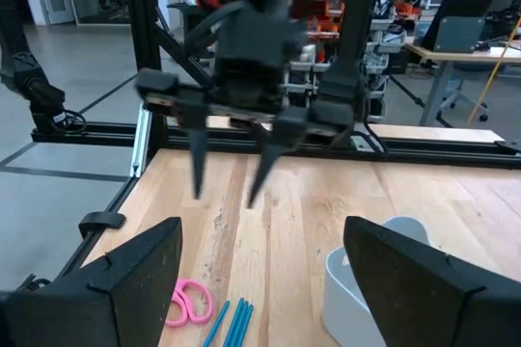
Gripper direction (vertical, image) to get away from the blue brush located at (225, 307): up.
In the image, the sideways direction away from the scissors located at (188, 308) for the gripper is right.
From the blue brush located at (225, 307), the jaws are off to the right as seen in the photo.
